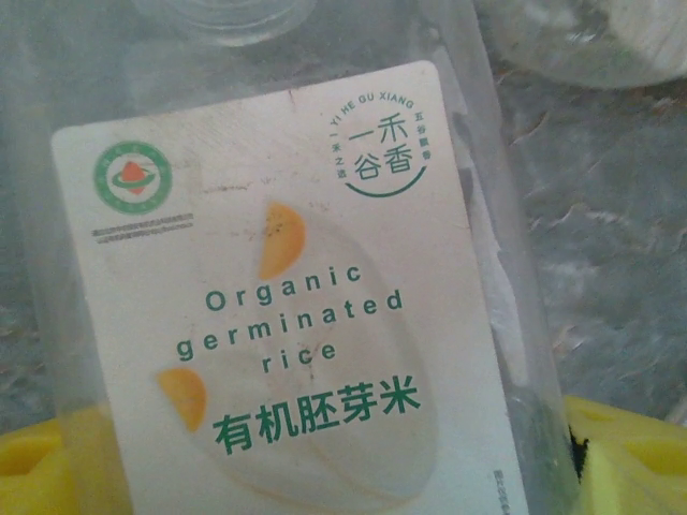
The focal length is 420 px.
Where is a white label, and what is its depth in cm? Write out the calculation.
Position in the image: (277, 262)
Endpoints: (100, 358), (479, 286)
Span in pixels = √((479 - 100)² + (358 - 286)²) = 386 px
True span ≈ 5.9 cm
Depth = focal length × true span / span in pixels = 420 × 5.9 / 386 = 6.4 cm
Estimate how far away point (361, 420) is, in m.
0.064
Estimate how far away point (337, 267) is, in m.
0.066
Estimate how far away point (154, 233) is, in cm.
6.5
